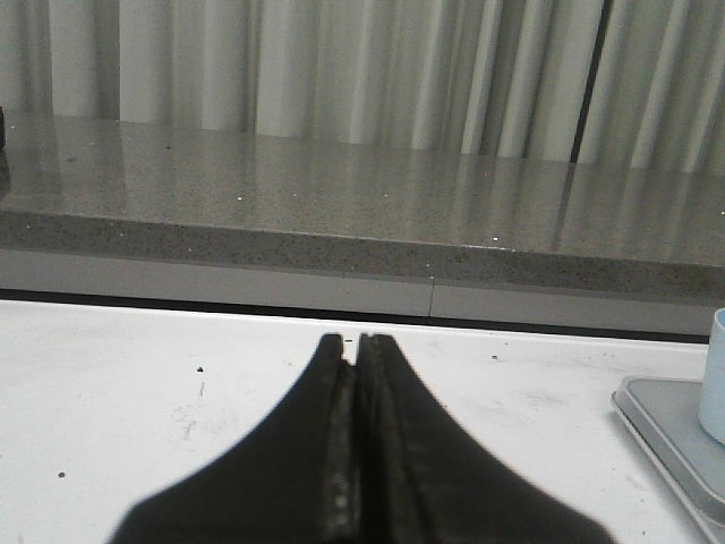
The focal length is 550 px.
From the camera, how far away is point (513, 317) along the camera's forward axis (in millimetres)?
618

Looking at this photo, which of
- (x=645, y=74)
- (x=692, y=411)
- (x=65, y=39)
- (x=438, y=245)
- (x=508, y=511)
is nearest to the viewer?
(x=508, y=511)

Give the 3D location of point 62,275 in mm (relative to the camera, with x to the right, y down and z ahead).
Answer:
(-311, 30, 579)

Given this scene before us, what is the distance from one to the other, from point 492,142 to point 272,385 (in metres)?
0.878

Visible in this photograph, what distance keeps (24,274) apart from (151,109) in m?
0.633

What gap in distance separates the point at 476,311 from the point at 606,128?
0.762m

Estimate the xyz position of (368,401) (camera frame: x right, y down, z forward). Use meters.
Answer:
(0.001, 0.029, 0.103)

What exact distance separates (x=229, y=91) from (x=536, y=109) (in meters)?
0.642

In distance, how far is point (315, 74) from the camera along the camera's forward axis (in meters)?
1.158

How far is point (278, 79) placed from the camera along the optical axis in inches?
43.95

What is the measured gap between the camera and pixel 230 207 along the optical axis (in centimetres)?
62.7

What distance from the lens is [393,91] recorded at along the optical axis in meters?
1.171

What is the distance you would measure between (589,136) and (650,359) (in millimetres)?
719

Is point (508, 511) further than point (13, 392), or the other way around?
point (13, 392)

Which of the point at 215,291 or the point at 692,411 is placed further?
the point at 215,291

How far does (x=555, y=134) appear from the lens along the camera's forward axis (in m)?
1.176

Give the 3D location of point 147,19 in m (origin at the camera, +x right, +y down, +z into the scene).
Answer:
(-0.412, -0.434, 1.071)

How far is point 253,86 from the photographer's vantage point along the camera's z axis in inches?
46.05

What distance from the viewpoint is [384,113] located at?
118.3cm

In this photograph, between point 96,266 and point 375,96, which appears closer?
point 96,266

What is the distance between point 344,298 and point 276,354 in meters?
0.111

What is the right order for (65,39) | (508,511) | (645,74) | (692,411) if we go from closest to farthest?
1. (508,511)
2. (692,411)
3. (65,39)
4. (645,74)

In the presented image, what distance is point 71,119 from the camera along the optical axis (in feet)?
3.564
